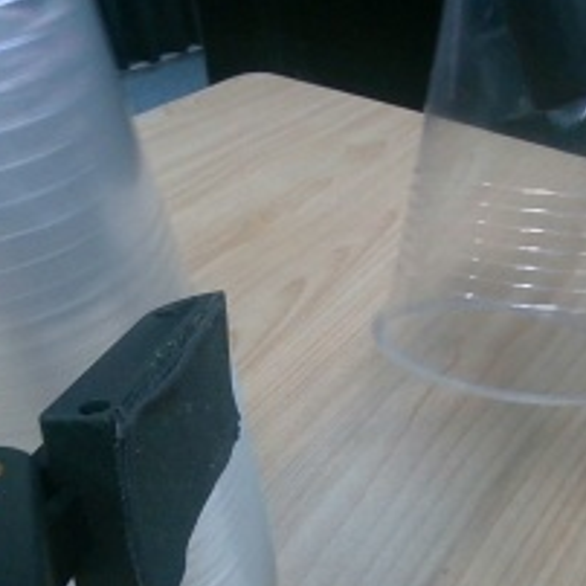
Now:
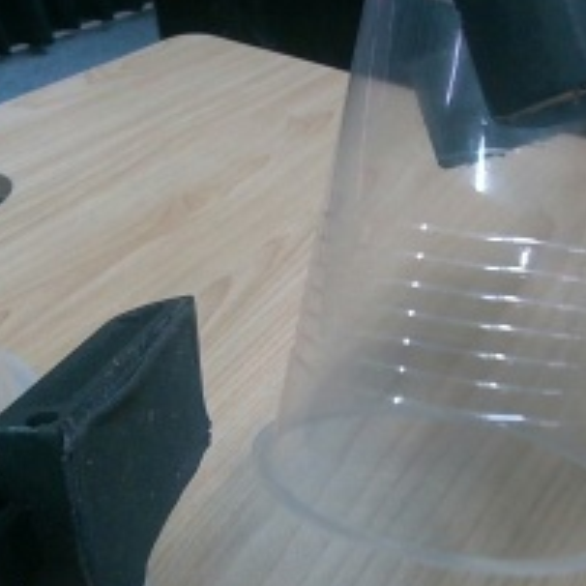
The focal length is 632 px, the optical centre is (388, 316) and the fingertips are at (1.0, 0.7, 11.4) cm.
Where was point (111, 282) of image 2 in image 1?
[203, 281]
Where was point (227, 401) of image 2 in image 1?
[309, 377]
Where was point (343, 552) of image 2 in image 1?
[415, 496]
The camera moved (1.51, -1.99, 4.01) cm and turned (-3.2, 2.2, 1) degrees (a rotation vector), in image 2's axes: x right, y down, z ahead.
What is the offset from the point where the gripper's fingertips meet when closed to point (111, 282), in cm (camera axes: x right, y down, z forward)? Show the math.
In image 1: (203, 281)
Lens distortion: small
Without the rotation = (203, 281) rotated by (3.2, -2.2, -1) degrees = (175, 248)
Shift in x = 175 - 111 = 64 px
Pixels from centre = 175 - 388 = -213 px
Depth = (focal length * move right - pixels from centre * move ahead) / shift = (632 * 1.51 - (-213) * 4.01) / 64 = (954.32 - (-854.13)) / 64 = 1808.45 / 64 = 28.3 cm
Right of the camera = (x - centre x) * depth / focal length = (111 - 388) * 28.3 / 632 = -12.4 cm
Down from the camera = (y - centre y) * depth / focal length = (282 - 316) * 28.3 / 632 = -1.5 cm
From the fingertips = (right, down, depth) - fingertips = (-12.4, -1.5, 28.3) - (1.0, 0.7, 11.4) = (-13.4, -2.2, 16.9) cm
Would the fingertips close on that exact spot? no
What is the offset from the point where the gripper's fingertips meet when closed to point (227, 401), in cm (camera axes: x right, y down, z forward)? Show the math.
In image 1: (309, 377)
Lens distortion: small
Without the rotation = (309, 377) rotated by (3.2, -2.2, -1) degrees = (285, 343)
Shift in x = 285 - 227 = 58 px
Pixels from centre = 285 - 388 = -103 px
Depth = (focal length * move right - pixels from centre * move ahead) / shift = (632 * 1.51 - (-103) * 4.01) / 58 = (954.32 - (-413.03)) / 58 = 1367.35 / 58 = 23.6 cm
Right of the camera = (x - centre x) * depth / focal length = (227 - 388) * 23.6 / 632 = -6.0 cm
Down from the camera = (y - centre y) * depth / focal length = (401 - 316) * 23.6 / 632 = 3.2 cm
From the fingertips = (right, down, depth) - fingertips = (-6.0, 3.2, 23.6) - (1.0, 0.7, 11.4) = (-7.0, 2.5, 12.2) cm
Would the fingertips close on that exact spot? no
